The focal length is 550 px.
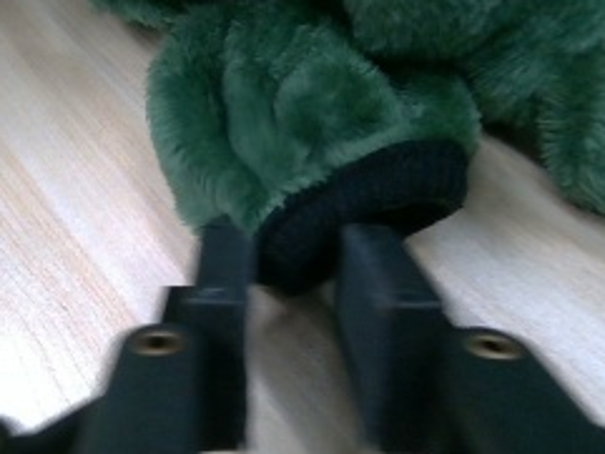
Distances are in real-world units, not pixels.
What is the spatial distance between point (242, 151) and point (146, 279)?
0.143ft

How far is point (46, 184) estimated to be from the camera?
0.137m

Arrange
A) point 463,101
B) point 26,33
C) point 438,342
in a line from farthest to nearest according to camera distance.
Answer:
point 26,33 > point 463,101 > point 438,342

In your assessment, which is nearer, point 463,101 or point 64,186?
point 463,101

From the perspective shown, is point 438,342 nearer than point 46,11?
Yes

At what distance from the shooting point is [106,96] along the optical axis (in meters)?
0.149

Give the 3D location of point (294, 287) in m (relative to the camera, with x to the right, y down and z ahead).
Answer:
(-0.002, 0.010, 0.090)

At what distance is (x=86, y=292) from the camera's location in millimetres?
122

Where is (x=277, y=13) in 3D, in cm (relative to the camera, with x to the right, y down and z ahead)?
(-0.6, -4.8, 12.1)

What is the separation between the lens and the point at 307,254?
87mm

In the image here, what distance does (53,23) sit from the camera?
16.5 cm

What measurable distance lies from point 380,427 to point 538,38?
0.083 meters

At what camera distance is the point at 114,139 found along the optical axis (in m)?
0.141

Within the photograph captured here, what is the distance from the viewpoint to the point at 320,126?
3.66 inches

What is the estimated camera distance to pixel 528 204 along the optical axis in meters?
0.127

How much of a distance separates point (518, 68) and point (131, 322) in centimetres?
9.8

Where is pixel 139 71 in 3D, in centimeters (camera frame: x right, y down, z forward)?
(-4.7, -4.5, 15.2)

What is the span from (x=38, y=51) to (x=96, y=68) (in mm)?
23

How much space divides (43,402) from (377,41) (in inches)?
3.85

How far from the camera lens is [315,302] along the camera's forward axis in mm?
119

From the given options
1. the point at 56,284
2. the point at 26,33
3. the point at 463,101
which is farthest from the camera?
the point at 26,33

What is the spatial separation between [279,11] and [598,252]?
0.085m

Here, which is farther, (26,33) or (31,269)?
(26,33)
